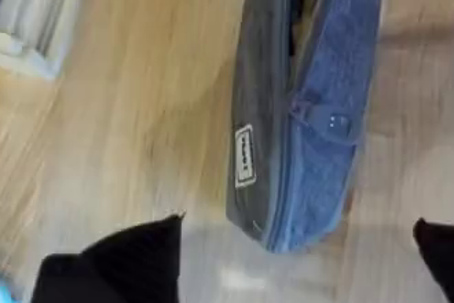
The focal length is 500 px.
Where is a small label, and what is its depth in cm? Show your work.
Position in the image: (244, 159)
Endpoints: (244, 126), (244, 186)
Size in pixels = 186 − 126 = 60 px
Real size ≈ 3.8 cm
Distance = focal length × real size ÷ size in pixels = 500 × 3.8 ÷ 60 = 31.7 cm
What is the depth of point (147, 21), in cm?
39.1
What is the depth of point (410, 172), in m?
0.34
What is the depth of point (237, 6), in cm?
37.6
